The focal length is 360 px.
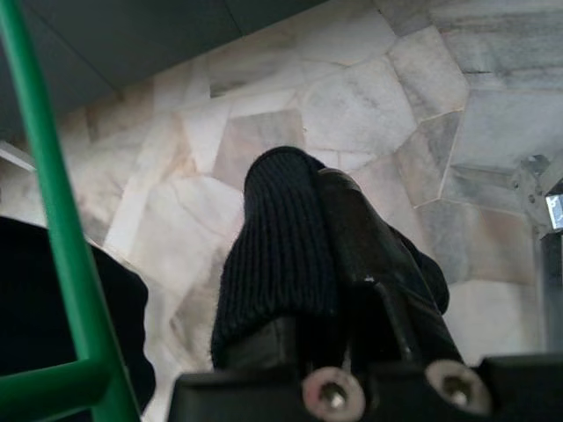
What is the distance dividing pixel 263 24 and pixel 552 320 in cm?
76.9

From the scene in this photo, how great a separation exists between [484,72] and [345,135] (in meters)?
0.34

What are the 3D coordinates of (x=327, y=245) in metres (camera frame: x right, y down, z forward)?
(0.009, 0.008, 0.068)

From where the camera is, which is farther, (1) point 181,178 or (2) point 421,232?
(1) point 181,178

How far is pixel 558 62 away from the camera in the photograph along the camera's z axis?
747mm

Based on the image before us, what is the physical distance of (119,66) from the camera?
866mm

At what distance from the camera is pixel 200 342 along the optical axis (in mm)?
783

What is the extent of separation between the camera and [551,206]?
338 mm

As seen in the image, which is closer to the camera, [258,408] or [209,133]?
[258,408]

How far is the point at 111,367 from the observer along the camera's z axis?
76 millimetres

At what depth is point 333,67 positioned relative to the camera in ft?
3.21

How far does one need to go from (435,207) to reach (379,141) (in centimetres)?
20.8

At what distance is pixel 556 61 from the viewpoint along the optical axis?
74.8 centimetres

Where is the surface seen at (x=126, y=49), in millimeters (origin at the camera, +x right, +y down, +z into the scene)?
(-368, -370, 831)

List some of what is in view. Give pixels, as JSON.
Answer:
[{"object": "black knit fabric", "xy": [281, 255]}]

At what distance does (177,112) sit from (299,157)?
1.15 meters

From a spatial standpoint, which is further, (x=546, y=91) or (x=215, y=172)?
(x=215, y=172)

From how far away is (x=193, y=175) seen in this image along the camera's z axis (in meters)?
0.99
